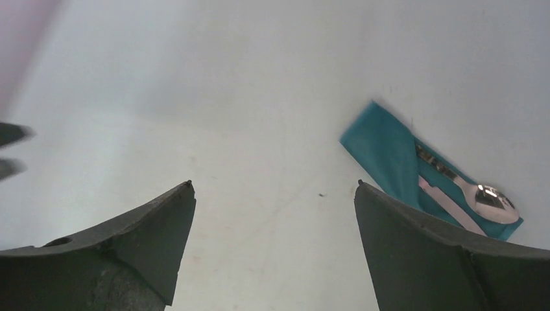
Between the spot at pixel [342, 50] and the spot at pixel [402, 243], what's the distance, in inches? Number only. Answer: 19.2
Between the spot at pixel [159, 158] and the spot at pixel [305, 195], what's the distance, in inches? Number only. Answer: 11.3
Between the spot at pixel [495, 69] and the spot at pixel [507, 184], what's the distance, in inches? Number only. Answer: 7.5
